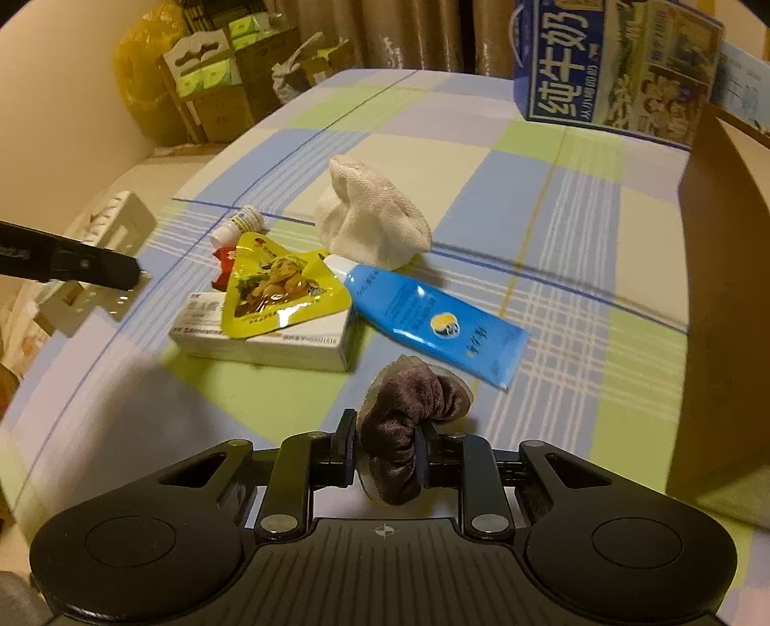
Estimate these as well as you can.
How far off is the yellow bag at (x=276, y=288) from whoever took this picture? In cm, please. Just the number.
21.7

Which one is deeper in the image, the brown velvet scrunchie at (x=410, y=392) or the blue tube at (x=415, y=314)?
blue tube

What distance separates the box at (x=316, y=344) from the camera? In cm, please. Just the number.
20.0

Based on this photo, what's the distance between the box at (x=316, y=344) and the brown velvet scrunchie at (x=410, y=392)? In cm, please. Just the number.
9.0

